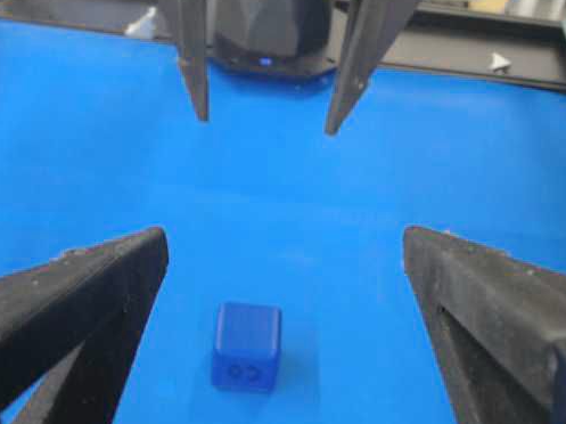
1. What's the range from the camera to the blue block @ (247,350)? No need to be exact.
It's 44 centimetres away.
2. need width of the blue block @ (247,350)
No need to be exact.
The blue block @ (247,350): about 4 centimetres.
